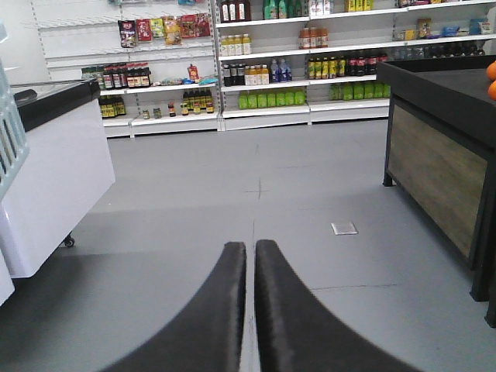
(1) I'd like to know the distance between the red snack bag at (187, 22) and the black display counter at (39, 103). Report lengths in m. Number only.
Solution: 2.910
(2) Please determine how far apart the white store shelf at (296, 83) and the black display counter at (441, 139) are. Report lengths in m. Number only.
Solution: 2.420
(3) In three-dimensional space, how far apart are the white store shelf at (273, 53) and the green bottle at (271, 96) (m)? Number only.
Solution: 0.441
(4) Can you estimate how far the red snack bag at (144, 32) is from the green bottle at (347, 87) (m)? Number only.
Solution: 2.166
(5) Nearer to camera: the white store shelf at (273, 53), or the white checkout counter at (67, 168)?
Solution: white checkout counter
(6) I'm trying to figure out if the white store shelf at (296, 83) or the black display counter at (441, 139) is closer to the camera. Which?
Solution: black display counter
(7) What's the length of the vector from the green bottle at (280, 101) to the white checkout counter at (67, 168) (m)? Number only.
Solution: 2.840
